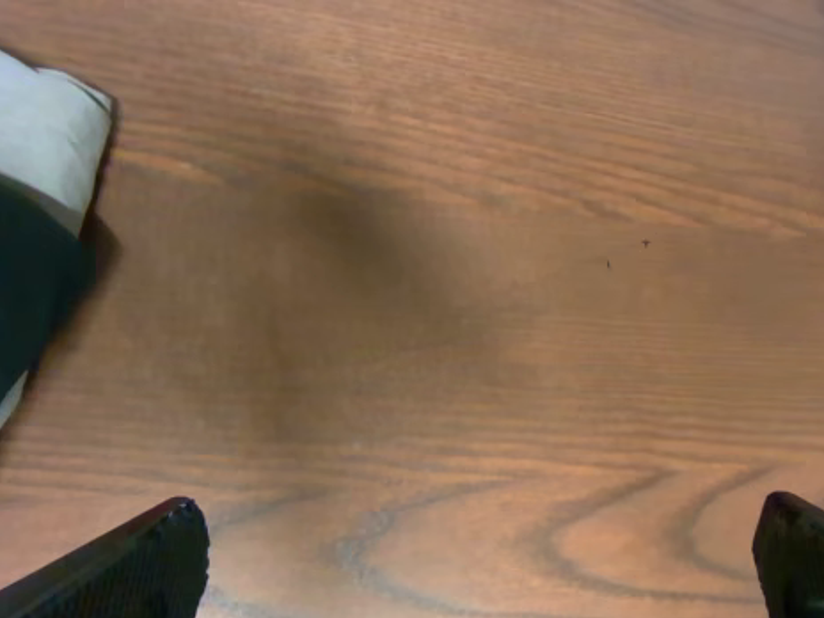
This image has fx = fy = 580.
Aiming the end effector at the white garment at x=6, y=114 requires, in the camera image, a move up.
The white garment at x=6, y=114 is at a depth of 282 mm.
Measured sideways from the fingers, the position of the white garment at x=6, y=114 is 229 mm left.
